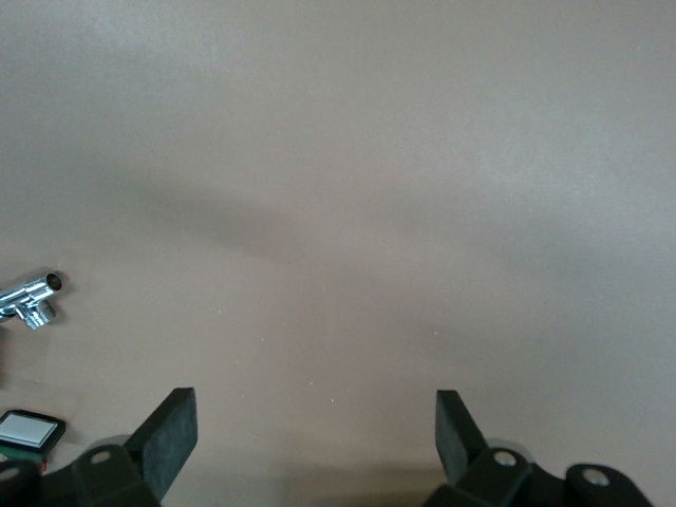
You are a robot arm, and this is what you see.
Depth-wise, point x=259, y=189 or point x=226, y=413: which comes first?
point x=259, y=189

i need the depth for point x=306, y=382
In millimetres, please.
360

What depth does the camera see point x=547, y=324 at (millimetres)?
349

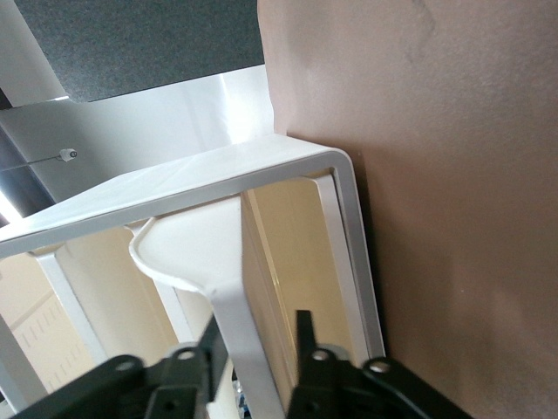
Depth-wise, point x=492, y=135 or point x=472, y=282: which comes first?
point x=492, y=135

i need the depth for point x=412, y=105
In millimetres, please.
154

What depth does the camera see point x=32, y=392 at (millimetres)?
268

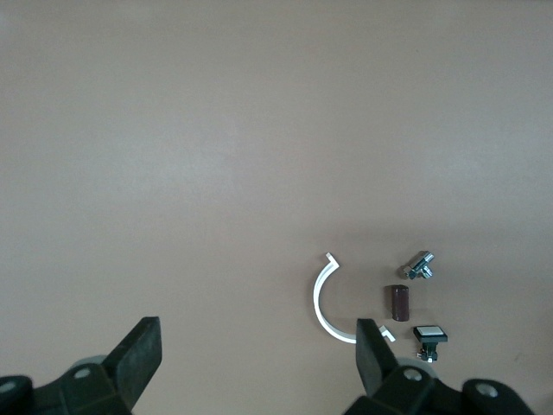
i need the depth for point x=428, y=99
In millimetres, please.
606

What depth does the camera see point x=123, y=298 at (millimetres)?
641

